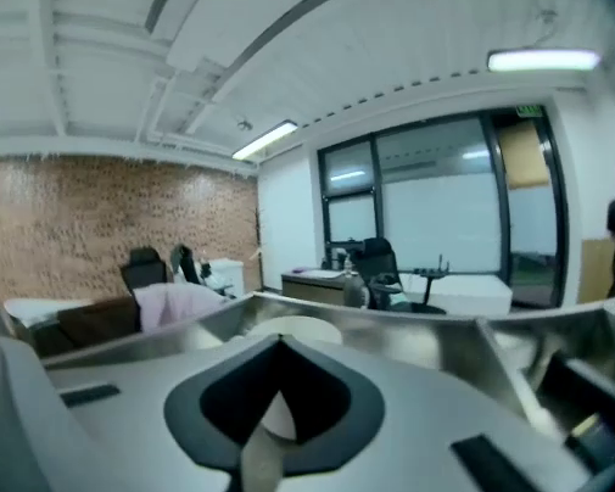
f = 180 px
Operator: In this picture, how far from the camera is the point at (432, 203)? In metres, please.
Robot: ~2.27 meters
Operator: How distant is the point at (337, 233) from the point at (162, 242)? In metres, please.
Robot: ~2.92 meters
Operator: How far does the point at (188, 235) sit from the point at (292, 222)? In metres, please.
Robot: ~1.88 meters
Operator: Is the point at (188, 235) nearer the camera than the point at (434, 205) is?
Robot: no
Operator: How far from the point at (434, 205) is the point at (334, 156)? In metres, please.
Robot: ~1.77 meters
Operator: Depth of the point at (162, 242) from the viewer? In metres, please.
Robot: ~2.43 meters
